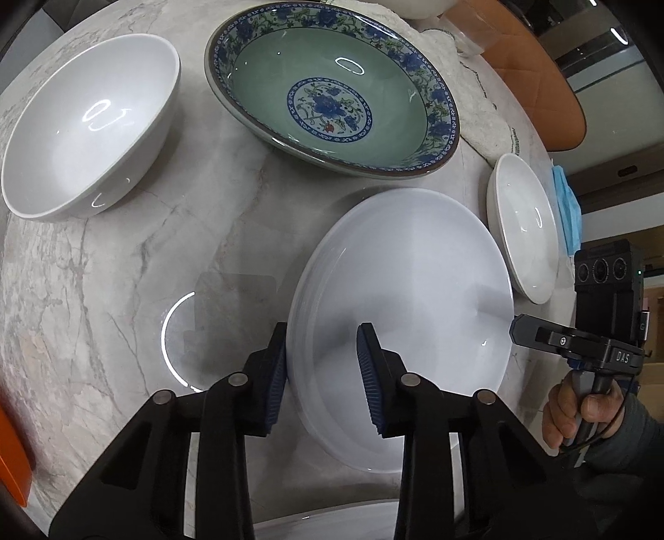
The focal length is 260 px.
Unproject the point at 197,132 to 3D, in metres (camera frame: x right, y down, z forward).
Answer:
(-0.069, -0.073, 0.113)

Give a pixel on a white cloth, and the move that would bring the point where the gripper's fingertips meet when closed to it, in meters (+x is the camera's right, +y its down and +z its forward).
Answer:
(477, 116), offset (0.143, -0.175, 0.049)

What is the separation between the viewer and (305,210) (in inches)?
5.08

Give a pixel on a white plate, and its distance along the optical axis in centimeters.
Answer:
(415, 312), 14.4 centimeters

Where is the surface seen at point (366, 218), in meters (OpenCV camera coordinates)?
(0.019, -0.023, 0.118)

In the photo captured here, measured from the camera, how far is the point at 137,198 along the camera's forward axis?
10.0 cm

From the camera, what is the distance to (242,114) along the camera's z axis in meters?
0.075

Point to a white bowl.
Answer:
[91,129]

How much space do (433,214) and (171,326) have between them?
0.486ft

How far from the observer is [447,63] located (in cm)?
17.8

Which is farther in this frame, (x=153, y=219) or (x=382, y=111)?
(x=382, y=111)

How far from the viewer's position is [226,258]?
0.113m

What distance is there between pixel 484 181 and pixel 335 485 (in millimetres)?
262

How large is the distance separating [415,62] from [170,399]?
0.705ft

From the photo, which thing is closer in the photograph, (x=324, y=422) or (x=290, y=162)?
(x=324, y=422)

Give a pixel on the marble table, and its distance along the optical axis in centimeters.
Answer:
(125, 291), 9.4 centimeters

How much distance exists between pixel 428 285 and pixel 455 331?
4.1 centimetres

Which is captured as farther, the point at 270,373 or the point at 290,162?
the point at 290,162

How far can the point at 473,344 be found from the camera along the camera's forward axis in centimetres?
15.4

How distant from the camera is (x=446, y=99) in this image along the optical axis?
11.8 centimetres

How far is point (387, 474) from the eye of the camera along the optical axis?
0.128 m

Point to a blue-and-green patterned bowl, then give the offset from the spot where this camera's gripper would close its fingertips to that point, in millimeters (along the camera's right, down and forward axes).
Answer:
[332, 92], offset (5, -145, 4)

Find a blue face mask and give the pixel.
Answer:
[567,208]
